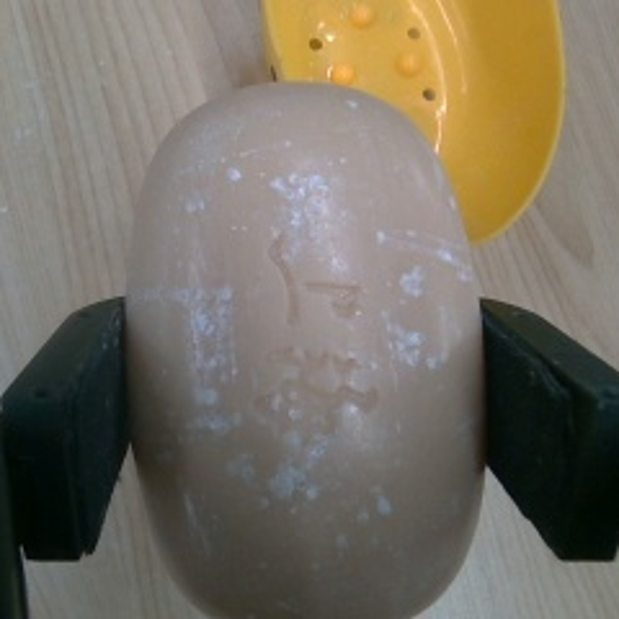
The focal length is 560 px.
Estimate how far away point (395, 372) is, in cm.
7.0
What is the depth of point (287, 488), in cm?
6.8
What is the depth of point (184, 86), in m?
0.194
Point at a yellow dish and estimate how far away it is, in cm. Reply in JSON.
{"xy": [457, 58], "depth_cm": 15.7}
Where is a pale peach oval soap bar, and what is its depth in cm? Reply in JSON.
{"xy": [305, 339], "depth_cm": 6.9}
